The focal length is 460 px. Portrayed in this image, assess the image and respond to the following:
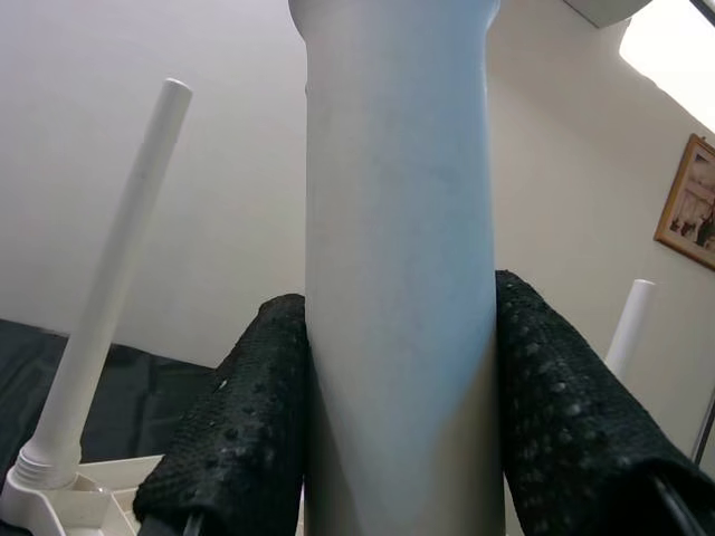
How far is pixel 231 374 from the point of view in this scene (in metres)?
0.07

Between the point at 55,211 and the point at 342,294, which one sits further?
the point at 55,211

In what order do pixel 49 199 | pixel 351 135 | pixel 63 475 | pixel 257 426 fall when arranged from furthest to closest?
pixel 49 199, pixel 63 475, pixel 351 135, pixel 257 426

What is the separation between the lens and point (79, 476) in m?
0.42

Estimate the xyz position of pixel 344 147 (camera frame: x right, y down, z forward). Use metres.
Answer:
(-0.003, -0.021, 0.079)

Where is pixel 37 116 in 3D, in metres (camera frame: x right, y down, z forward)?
(-0.573, -0.264, 0.802)

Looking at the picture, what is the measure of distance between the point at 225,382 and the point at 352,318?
0.02 m

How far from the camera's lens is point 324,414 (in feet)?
0.25

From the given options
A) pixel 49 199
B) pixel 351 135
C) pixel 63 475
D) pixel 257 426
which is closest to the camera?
pixel 257 426

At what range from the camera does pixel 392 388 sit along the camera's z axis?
0.233ft

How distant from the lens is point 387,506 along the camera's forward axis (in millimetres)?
69

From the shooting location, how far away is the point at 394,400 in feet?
0.23

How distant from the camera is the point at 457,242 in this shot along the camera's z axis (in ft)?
0.25

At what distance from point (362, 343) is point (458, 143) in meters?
0.04

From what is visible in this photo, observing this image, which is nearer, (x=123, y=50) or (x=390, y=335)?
(x=390, y=335)

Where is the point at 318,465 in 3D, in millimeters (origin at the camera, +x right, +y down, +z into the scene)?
(-7, 33, 75)

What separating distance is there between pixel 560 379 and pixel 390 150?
0.144 ft

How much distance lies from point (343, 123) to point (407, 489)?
6.1 centimetres

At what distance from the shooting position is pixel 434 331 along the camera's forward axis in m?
0.07

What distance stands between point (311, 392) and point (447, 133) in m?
0.05

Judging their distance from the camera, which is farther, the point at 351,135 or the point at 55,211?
the point at 55,211

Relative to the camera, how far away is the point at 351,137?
7.9 cm

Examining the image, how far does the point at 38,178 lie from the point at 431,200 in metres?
0.95
